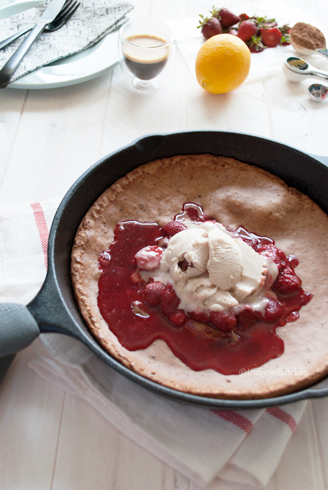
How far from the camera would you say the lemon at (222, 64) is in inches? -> The camera is 23.2 inches from the lemon at (222, 64).
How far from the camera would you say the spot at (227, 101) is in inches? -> The camera is 25.1 inches from the spot at (227, 101).
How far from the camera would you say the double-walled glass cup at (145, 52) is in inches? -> The camera is 23.8 inches from the double-walled glass cup at (145, 52).
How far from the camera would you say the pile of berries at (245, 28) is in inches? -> The camera is 26.7 inches from the pile of berries at (245, 28).
